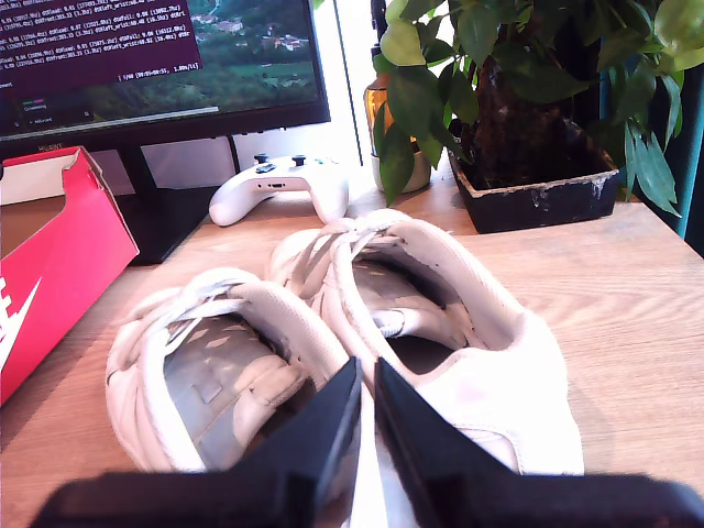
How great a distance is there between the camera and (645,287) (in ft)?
1.133

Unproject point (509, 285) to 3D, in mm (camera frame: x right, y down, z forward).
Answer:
(113, 16, 372)

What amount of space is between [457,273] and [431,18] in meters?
0.242

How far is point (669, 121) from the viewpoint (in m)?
0.398

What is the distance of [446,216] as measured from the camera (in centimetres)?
48.6

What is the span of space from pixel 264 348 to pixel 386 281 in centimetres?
8.0

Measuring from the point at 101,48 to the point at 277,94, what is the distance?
0.158 meters

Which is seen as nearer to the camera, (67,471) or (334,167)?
(67,471)

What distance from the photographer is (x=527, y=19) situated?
1.292ft

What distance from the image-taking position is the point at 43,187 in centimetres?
43.9

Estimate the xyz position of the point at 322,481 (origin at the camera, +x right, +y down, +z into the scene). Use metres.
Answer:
(-0.005, 0.034, 0.078)

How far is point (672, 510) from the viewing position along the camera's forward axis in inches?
2.05

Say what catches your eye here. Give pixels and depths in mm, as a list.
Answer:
- white leather low-top sneakers (363, 330): 209 mm

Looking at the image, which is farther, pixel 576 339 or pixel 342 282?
pixel 576 339

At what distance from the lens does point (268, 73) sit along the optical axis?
419mm

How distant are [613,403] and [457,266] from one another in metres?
0.114

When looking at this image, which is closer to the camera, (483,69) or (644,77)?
(644,77)

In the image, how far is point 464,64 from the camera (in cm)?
43.0
